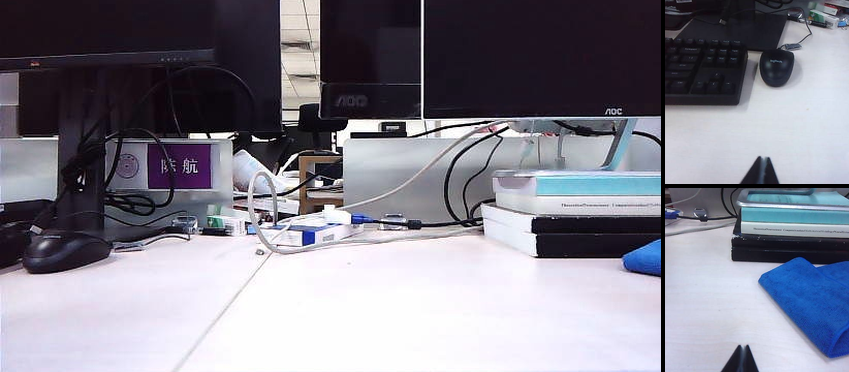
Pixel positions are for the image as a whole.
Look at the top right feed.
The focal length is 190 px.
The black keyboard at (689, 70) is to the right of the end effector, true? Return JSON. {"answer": false}
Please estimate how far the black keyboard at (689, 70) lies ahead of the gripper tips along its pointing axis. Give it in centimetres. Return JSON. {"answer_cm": 20.2}
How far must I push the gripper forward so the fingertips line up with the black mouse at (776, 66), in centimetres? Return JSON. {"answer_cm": 23.2}
